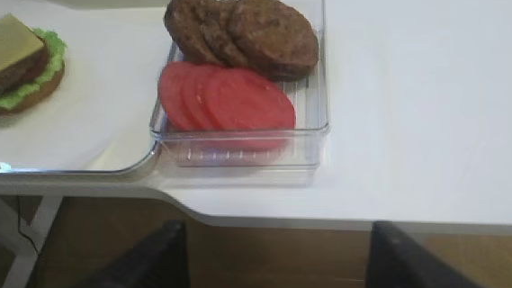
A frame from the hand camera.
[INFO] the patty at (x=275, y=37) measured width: 9 cm.
